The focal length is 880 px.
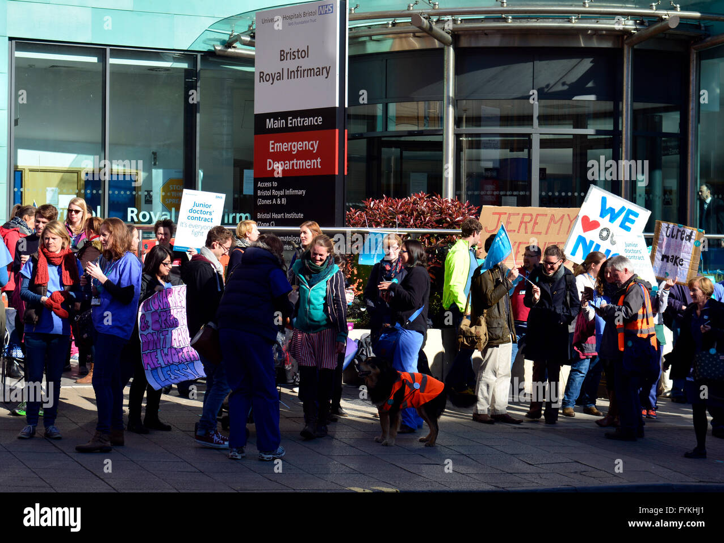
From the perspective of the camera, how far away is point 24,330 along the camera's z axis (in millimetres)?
7585

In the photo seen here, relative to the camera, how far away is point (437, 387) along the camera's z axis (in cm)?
784

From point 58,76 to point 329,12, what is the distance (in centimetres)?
772

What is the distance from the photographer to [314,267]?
7970 mm

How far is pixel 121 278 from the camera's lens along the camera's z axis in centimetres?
720

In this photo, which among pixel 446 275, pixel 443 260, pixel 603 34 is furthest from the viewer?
pixel 603 34

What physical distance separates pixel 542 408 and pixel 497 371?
0.83m

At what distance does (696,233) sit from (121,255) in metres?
6.40

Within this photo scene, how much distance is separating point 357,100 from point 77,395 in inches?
361

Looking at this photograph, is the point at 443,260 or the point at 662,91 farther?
the point at 662,91

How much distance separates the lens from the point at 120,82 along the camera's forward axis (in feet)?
55.3

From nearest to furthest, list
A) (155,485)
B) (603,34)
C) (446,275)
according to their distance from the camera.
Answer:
(155,485), (446,275), (603,34)

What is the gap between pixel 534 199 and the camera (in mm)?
16071

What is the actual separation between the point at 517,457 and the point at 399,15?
954cm

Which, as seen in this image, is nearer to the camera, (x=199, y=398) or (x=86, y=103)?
(x=199, y=398)

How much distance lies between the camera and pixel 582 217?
9.82m

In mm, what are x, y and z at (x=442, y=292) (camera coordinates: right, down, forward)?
(1007, 261, 11029)

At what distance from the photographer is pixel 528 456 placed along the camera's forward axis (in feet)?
25.1

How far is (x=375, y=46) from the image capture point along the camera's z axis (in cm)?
1648

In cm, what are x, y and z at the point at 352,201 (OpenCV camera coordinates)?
(-18, -135, 1708)

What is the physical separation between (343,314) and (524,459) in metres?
2.04

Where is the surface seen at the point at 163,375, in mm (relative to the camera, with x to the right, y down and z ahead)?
(-1797, 942, 7938)

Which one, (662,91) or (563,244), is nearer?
(563,244)
